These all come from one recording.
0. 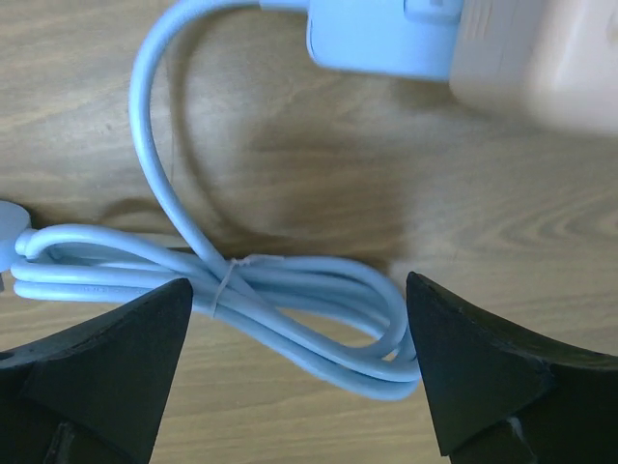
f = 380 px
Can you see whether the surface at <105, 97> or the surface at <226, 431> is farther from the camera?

The surface at <226, 431>

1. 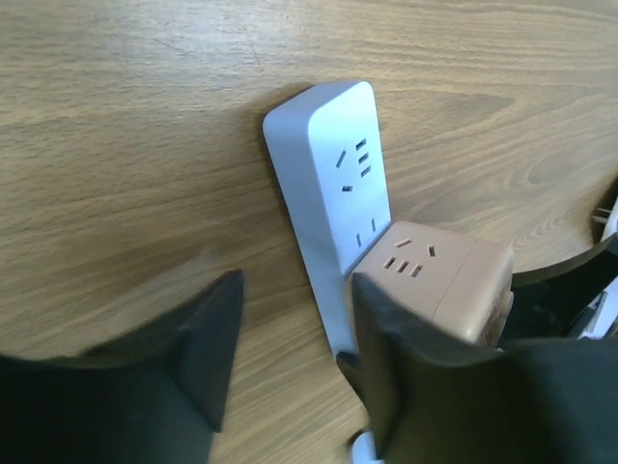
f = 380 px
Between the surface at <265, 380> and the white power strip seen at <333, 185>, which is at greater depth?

The surface at <265, 380>

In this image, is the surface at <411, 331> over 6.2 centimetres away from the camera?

Yep

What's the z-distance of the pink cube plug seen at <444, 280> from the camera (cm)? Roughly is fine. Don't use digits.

Fifteen centimetres

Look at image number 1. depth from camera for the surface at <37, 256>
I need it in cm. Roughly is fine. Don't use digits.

Thirteen centimetres

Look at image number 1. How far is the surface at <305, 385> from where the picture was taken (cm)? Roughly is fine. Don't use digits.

Twenty-four centimetres

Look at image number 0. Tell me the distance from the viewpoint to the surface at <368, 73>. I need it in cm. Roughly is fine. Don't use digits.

Fifteen centimetres

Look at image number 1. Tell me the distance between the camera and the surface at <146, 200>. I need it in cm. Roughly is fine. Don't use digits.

Fourteen centimetres

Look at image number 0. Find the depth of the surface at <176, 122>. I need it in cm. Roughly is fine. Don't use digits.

Sixteen centimetres

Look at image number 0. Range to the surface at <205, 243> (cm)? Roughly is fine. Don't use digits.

Sixteen centimetres

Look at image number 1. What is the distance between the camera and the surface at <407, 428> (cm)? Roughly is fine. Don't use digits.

Seven centimetres

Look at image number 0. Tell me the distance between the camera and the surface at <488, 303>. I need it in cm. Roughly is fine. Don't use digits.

Nineteen centimetres

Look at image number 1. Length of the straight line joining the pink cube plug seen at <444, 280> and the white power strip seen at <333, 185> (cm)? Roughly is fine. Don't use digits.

Six centimetres

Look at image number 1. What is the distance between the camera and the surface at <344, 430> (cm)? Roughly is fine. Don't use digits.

Thirty centimetres

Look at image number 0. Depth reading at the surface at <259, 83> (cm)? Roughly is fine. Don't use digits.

Fifteen centimetres

